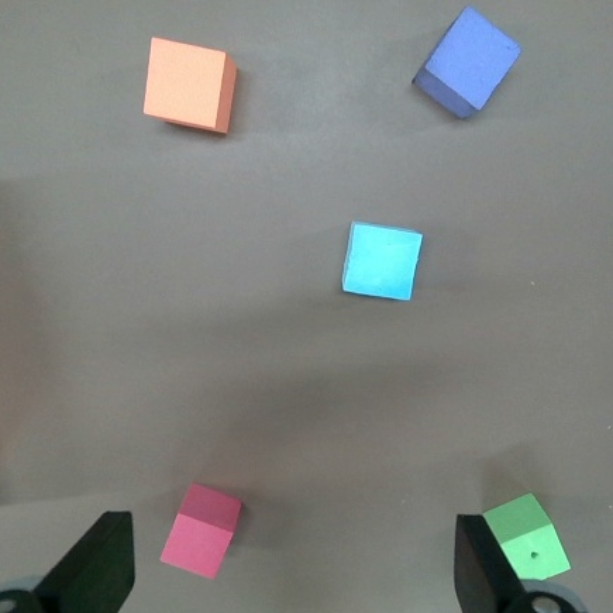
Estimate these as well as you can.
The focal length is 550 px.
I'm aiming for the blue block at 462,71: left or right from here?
right
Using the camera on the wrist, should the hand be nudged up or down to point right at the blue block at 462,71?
up
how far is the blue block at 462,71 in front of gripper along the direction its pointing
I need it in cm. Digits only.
30.2
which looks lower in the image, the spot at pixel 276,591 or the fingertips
the spot at pixel 276,591
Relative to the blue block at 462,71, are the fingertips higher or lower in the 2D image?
lower
